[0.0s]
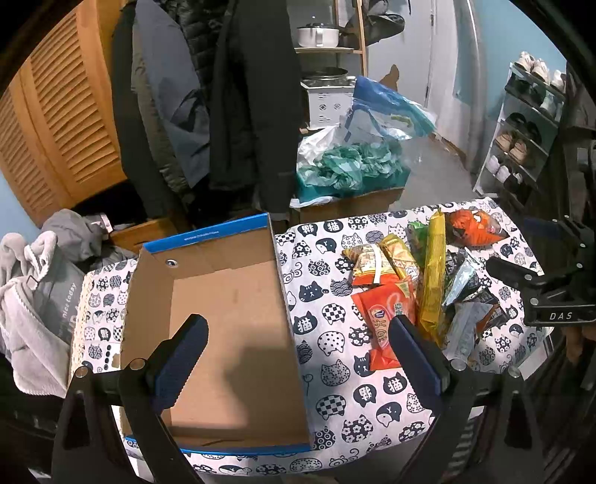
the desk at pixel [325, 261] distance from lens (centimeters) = 40.0
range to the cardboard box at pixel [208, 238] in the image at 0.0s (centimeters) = 33.9
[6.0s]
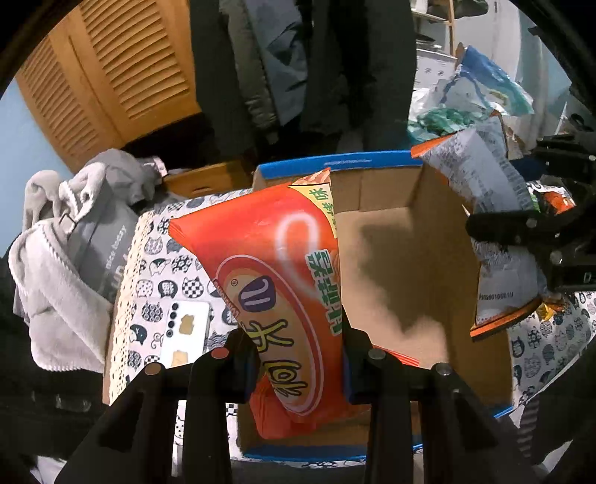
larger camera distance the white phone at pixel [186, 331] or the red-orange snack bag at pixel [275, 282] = white phone
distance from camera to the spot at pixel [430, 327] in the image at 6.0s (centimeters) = 23.9
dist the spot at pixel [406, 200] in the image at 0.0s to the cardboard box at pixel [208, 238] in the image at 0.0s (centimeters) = 101.3
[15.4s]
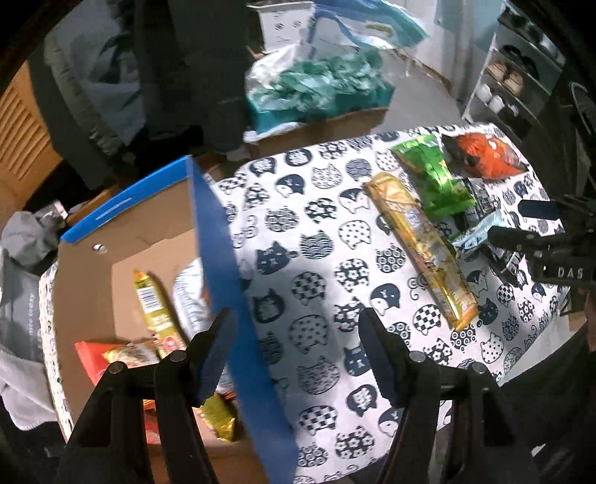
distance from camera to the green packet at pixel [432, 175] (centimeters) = 24.6
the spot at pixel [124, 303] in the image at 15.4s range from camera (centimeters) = 25.5
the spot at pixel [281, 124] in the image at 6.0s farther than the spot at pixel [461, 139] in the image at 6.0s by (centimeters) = 40.2
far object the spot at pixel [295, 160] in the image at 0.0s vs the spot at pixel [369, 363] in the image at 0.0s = spot at pixel [295, 160] in the image at 0.0s
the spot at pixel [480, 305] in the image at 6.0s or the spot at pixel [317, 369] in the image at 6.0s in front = spot at pixel [317, 369] in the image at 6.0s
